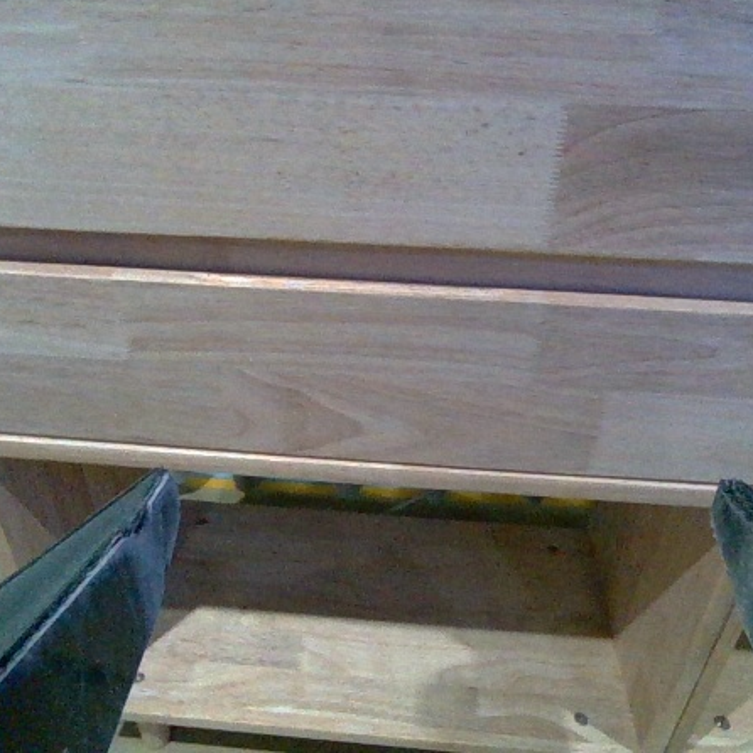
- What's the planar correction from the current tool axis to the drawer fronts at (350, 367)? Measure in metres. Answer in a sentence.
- Move the gripper 0.029 m to the left and 0.146 m down.
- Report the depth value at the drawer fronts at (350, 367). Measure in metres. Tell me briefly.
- About 0.419 m.
